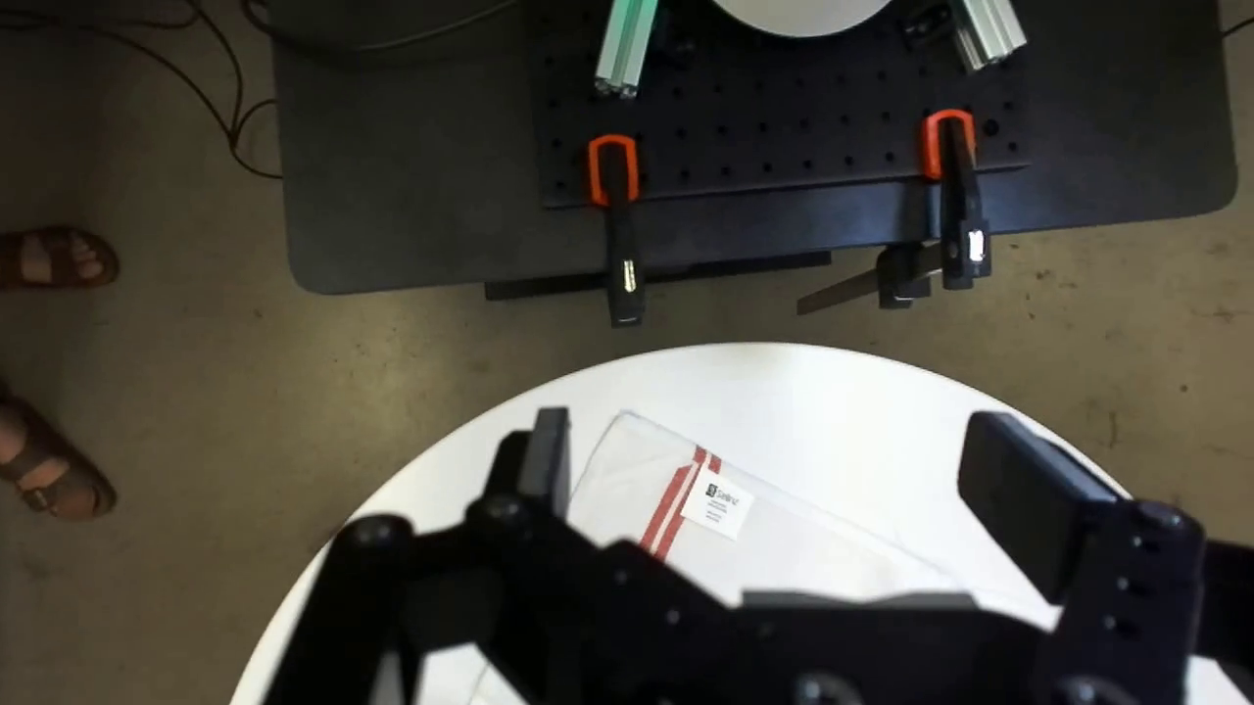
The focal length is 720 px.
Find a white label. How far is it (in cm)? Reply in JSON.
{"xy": [716, 507], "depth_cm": 60.4}
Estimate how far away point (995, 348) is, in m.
1.366
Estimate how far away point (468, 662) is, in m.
0.599
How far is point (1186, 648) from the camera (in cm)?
8.3
